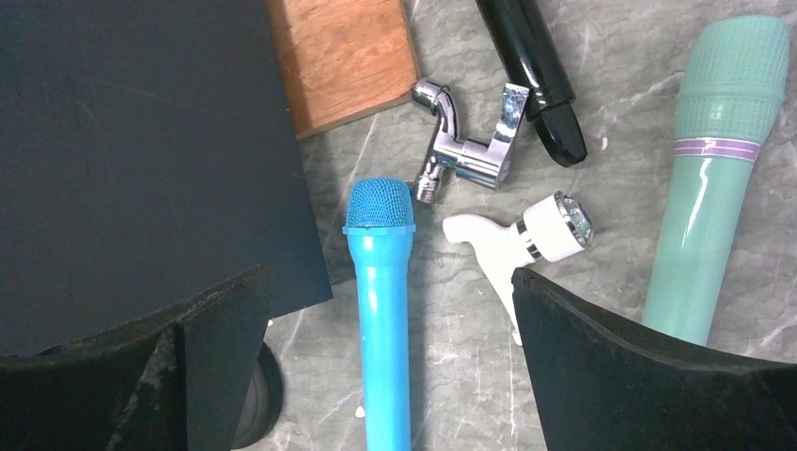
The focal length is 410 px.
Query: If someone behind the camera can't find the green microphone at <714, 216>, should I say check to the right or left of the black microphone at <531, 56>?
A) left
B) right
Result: B) right
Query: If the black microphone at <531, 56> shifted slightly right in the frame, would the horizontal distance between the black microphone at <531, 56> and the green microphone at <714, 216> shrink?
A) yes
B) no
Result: A) yes
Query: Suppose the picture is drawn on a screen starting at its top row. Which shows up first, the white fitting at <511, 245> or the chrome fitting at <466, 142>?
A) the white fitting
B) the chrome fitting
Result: B) the chrome fitting
